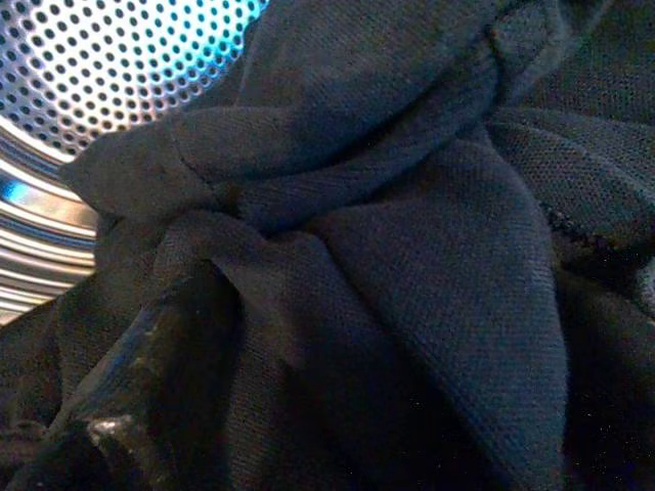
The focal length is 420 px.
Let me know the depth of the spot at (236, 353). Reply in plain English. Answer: The depth of the spot at (236, 353) is 0.083 m.
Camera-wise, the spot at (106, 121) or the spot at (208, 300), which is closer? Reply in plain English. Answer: Comparing the spot at (106, 121) with the spot at (208, 300), the nearer to the camera is the spot at (208, 300).
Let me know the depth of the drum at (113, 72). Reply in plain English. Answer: In this image, the depth of the drum at (113, 72) is roughly 0.387 m.
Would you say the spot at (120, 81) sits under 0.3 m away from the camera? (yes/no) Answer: no
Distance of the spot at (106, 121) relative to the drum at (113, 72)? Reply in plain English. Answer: The distance separating the drum at (113, 72) and the spot at (106, 121) is roughly 0.046 m.
